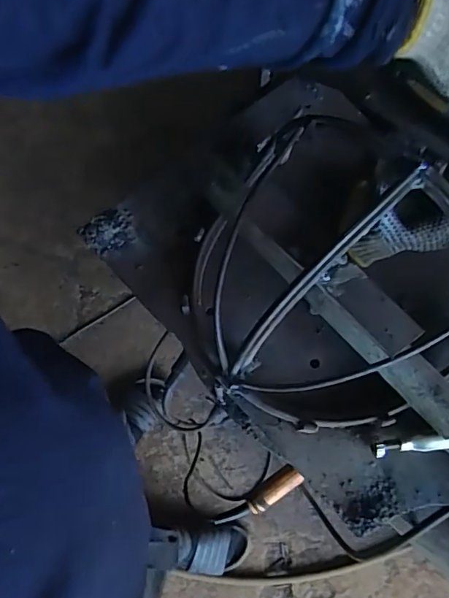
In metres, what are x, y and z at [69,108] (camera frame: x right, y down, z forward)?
(-0.424, -0.521, 1.400)

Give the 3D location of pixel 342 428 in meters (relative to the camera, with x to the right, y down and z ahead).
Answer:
(0.094, 0.104, 0.383)

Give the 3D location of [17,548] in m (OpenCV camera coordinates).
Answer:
(-0.089, 0.108, 0.212)

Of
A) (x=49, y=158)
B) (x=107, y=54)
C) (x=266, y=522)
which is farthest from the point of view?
(x=49, y=158)

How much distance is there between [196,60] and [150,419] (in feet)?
3.279

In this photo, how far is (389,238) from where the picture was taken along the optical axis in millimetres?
393

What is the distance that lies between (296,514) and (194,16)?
1119mm

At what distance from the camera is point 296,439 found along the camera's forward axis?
380 millimetres

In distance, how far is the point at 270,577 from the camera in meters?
1.105

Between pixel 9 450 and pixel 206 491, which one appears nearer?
pixel 9 450

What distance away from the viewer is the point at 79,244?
132.5cm

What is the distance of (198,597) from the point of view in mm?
1104

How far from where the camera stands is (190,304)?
0.406m

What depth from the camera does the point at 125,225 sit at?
17.34 inches

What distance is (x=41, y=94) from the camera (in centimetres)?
29.1

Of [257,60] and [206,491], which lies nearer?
[257,60]

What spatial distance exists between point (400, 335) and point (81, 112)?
130.3cm

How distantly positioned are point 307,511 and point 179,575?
32.9cm

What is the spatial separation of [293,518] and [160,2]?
3.718ft

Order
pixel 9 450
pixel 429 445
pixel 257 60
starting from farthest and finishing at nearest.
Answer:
pixel 429 445 → pixel 257 60 → pixel 9 450

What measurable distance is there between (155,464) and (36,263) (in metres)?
0.649

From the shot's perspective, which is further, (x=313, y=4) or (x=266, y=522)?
(x=266, y=522)

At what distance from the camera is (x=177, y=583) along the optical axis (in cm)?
111.2
